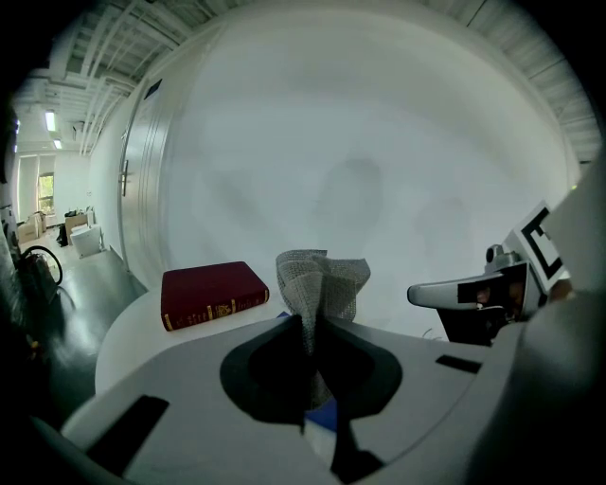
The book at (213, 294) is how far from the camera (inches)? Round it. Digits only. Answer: 10
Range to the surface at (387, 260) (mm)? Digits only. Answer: 433
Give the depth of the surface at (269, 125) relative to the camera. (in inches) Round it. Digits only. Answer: 16
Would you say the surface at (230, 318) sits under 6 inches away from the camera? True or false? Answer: false
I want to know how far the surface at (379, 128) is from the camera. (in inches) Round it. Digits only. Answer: 14
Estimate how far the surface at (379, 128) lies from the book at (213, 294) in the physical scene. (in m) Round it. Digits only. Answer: 0.63
